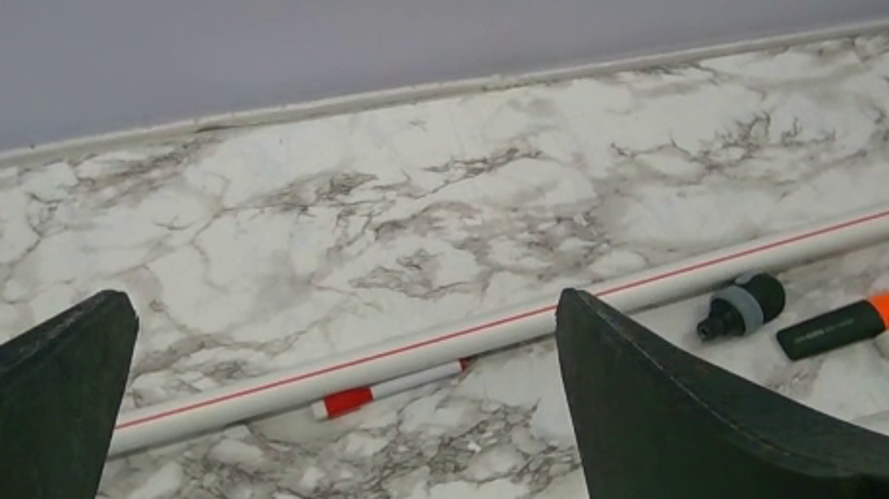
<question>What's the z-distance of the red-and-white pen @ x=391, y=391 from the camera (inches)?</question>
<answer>Approx. 21 inches.</answer>
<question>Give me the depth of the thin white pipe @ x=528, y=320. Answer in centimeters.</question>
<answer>Approx. 56 centimeters.</answer>
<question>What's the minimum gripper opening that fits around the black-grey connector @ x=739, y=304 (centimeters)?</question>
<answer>Approx. 3 centimeters.</answer>
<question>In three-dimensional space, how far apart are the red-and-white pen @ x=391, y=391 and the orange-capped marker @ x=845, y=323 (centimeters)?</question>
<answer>Approx. 33 centimeters.</answer>
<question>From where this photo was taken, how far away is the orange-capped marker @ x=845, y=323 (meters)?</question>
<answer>Approx. 0.54 meters.</answer>
